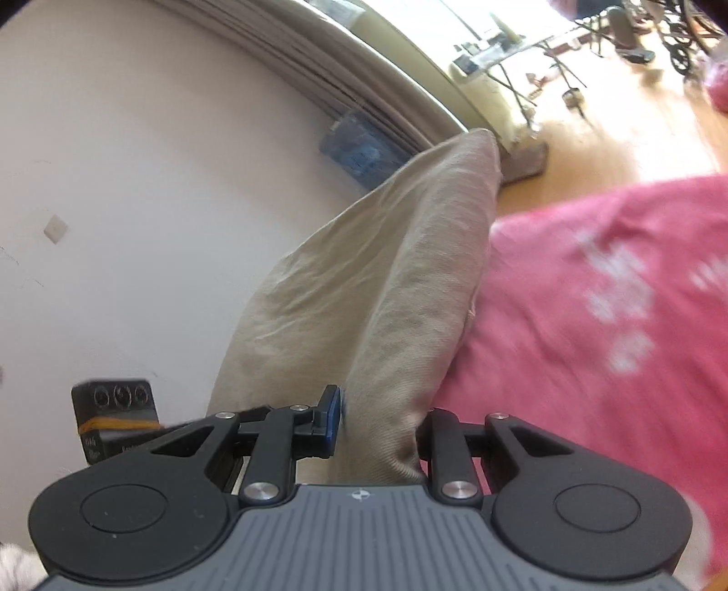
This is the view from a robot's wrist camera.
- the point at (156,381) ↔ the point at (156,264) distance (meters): 0.39
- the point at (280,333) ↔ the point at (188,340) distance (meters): 1.02
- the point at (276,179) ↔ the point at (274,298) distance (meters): 1.17
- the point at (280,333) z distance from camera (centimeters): 19
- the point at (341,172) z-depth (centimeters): 136
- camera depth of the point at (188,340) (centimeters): 106
